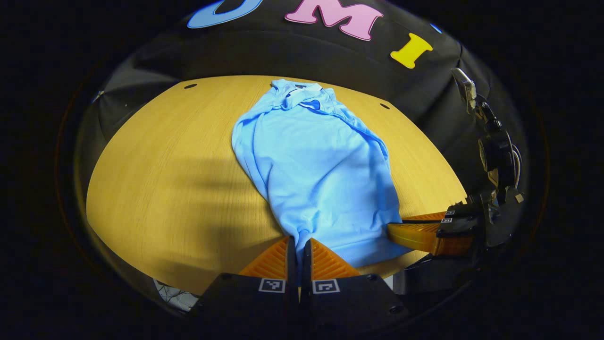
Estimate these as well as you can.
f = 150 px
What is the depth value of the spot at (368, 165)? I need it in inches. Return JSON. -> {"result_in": 9.2}
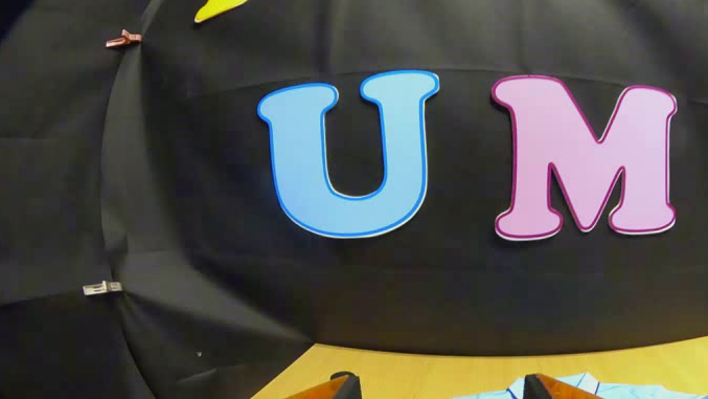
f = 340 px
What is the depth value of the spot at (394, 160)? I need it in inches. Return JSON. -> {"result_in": 22.0}
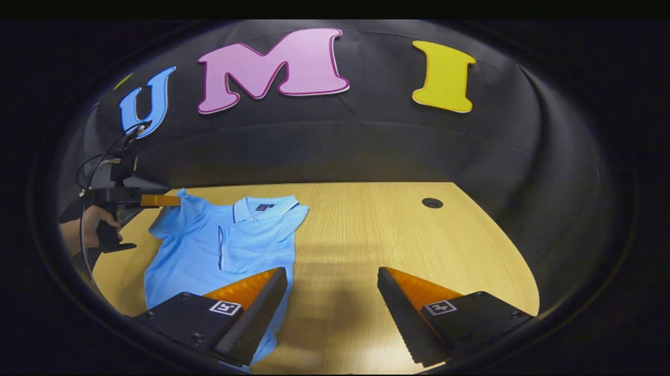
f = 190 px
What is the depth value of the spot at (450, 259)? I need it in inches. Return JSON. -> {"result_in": 10.7}
